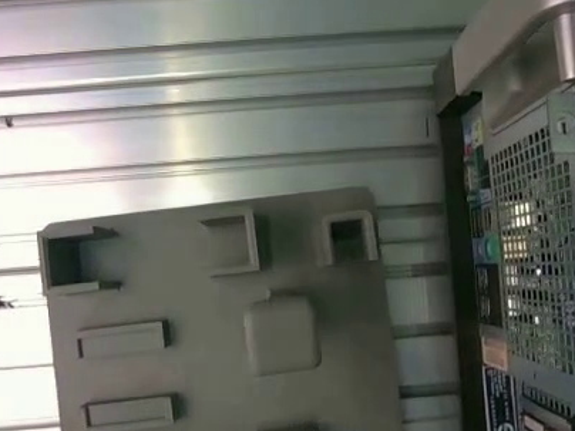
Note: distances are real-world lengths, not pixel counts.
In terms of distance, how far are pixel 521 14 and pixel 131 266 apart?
0.261m

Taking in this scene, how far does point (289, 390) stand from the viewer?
14.00 inches

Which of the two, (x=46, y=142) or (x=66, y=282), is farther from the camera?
(x=46, y=142)

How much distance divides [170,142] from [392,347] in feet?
0.650

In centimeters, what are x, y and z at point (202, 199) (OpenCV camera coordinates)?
(-5.5, -1.0, 37.4)

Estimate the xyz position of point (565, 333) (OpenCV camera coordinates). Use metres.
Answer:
(0.123, 0.052, 0.243)

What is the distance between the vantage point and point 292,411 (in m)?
0.355

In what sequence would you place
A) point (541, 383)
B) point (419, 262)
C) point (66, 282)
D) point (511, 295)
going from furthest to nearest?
point (419, 262)
point (66, 282)
point (511, 295)
point (541, 383)

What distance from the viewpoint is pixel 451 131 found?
36.0cm

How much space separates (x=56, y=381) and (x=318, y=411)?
16.8 centimetres

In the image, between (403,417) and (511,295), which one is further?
(403,417)

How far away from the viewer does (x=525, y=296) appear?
281mm

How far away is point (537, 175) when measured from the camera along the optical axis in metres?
0.262

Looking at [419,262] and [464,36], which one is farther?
[419,262]

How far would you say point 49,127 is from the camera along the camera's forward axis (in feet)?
1.242

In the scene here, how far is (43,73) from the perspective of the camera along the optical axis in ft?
1.255

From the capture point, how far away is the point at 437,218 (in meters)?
0.374

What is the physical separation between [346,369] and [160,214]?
0.512 ft

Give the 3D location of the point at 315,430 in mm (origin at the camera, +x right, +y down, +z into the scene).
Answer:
(18, 138, 354)

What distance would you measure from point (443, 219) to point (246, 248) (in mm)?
131

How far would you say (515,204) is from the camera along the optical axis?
287mm

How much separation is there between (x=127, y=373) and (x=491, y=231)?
0.786 ft

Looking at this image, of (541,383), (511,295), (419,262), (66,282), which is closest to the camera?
(541,383)
